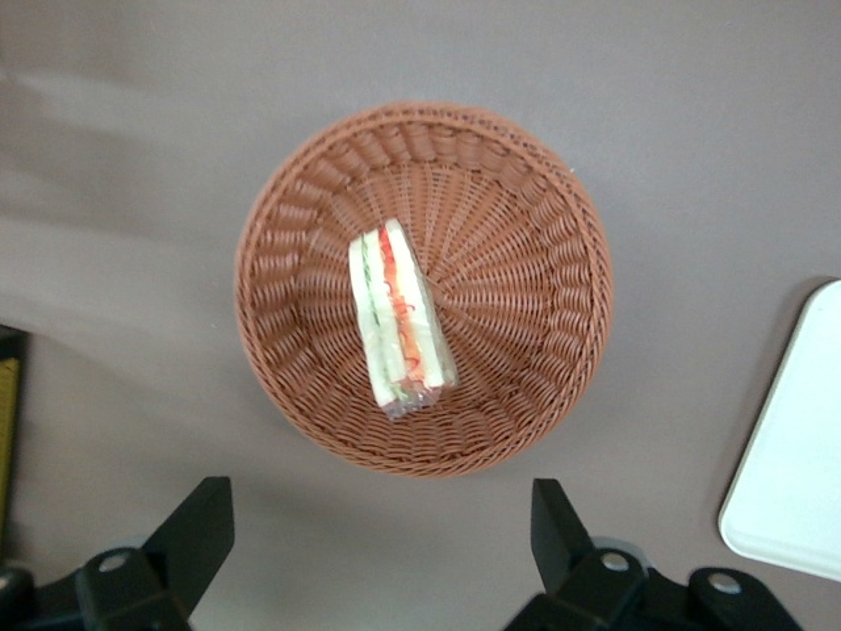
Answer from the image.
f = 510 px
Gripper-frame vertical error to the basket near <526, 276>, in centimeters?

up by 4.5 cm

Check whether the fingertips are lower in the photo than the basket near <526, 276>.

yes

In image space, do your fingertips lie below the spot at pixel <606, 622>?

no

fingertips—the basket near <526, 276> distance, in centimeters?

30.0 cm

